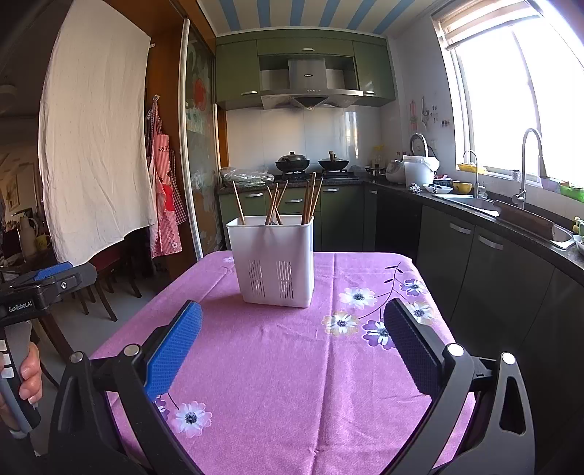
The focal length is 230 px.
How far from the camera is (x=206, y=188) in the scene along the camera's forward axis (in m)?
1.634

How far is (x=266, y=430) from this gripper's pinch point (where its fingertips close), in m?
0.180

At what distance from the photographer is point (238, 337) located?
333 mm

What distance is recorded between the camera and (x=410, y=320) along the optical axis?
82 millimetres

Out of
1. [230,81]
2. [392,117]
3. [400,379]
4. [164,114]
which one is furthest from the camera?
[392,117]

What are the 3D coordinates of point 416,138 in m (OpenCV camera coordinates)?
(1.013, -0.822, 1.458)

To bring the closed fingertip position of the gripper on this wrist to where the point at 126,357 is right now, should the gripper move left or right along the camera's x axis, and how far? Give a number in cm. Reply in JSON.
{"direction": "left", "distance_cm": 6.0}

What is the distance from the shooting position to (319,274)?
51.4cm

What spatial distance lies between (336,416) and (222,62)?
2.444m

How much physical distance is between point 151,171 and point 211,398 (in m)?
1.360

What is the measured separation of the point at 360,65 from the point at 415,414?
2.460 metres

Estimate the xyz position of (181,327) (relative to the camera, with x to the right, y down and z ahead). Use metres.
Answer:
(-0.048, 0.038, 0.086)

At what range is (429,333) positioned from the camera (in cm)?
7.1

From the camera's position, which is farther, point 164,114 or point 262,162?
point 262,162

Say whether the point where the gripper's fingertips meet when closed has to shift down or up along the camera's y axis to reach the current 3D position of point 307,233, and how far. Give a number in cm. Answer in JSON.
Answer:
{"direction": "up", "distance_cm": 4.9}

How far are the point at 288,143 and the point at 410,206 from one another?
1.536 metres

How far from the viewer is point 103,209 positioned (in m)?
0.819

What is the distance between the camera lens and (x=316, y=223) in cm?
198.6

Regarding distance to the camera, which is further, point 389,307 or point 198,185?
point 198,185

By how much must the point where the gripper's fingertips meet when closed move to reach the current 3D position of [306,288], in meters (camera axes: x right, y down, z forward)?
(0.028, 0.044, 0.252)

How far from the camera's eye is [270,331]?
0.346m

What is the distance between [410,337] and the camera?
0.252 feet

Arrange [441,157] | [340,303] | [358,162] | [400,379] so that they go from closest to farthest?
[400,379] < [340,303] < [441,157] < [358,162]

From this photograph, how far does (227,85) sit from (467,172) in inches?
83.58

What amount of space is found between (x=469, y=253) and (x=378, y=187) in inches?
39.04

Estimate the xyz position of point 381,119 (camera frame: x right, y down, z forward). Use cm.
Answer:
(104.5, -139.0, 215.8)
